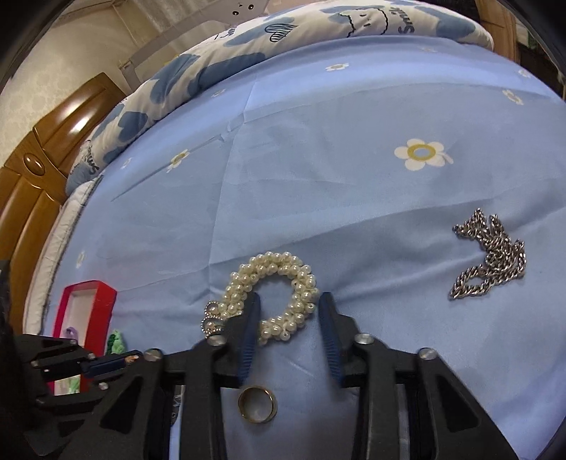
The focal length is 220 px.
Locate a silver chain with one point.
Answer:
(492, 260)

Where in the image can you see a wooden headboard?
(42,166)

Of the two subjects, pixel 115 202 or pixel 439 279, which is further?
pixel 115 202

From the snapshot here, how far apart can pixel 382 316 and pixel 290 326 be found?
0.165 ft

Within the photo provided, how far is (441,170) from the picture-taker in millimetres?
133

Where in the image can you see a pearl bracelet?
[272, 283]

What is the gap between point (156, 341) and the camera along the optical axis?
0.142m

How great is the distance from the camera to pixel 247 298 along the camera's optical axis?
12.3 centimetres

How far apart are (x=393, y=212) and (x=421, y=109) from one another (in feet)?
0.529

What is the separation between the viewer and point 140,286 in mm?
183

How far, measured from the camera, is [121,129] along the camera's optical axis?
1.782 feet

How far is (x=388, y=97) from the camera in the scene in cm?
20.6

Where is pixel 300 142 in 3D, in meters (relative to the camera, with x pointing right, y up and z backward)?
(0.013, 0.102, -0.204)

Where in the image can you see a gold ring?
(257, 409)

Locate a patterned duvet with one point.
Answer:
(248, 53)

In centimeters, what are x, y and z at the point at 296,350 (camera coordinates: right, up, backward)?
(0.5, -5.9, -11.0)

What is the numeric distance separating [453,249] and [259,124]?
0.263 metres

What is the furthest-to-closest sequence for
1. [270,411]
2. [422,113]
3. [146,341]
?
[422,113]
[146,341]
[270,411]

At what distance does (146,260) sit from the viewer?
0.654ft

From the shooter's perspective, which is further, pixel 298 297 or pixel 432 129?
pixel 432 129

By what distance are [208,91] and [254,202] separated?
0.593 metres

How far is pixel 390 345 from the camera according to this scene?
0.094 m
